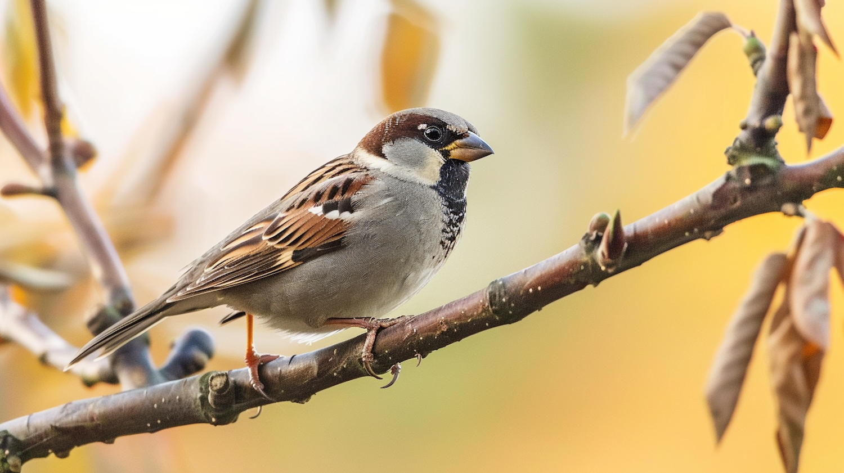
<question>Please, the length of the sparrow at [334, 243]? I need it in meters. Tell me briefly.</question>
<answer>Probably 0.145 metres.</answer>
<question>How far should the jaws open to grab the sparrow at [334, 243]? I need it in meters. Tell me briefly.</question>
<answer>0.063 metres wide.</answer>
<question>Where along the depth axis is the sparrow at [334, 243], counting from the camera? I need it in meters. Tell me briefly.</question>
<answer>Maybe 0.336 metres.</answer>
